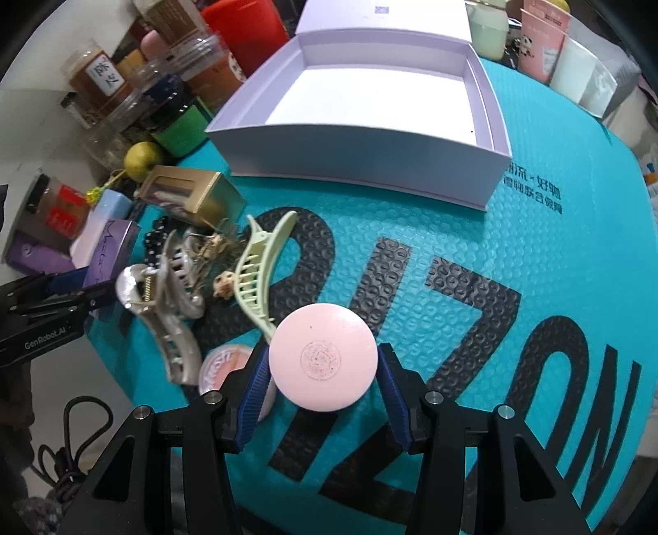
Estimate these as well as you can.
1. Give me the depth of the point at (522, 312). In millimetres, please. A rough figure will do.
132
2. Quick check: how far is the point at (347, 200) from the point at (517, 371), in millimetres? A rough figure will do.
172
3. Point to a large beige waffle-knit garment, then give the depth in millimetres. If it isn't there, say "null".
null
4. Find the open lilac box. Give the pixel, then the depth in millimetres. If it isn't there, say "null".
(370, 165), 160 mm
